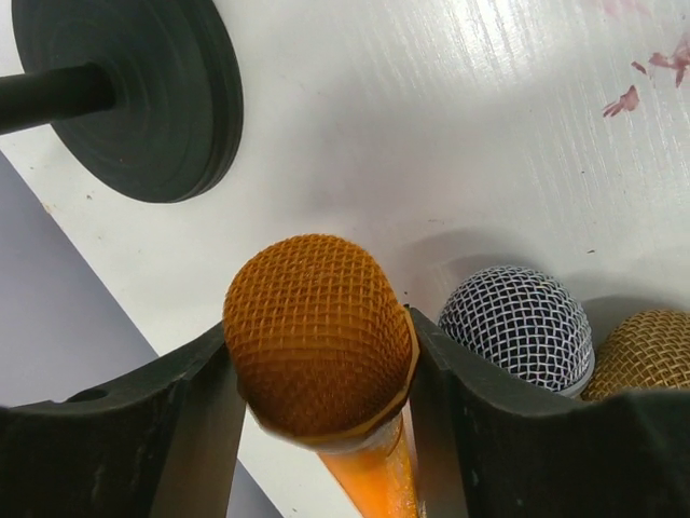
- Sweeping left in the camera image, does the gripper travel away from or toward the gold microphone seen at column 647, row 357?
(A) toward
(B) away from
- B
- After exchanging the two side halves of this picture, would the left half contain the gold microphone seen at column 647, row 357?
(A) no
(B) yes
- B
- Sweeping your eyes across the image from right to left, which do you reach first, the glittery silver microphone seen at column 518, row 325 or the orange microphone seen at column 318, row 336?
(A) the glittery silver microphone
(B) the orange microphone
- A
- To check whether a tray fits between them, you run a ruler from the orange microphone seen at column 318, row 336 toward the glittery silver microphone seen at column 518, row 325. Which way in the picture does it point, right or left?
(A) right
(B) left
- A
